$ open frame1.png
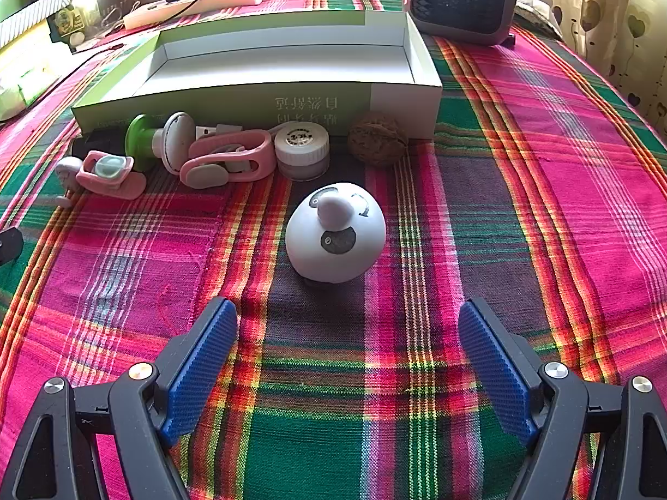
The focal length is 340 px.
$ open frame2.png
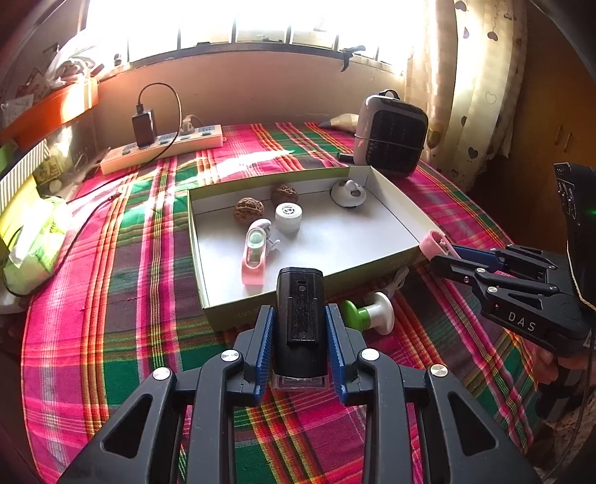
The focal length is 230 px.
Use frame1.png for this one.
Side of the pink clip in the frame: left.
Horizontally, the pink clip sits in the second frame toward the right.
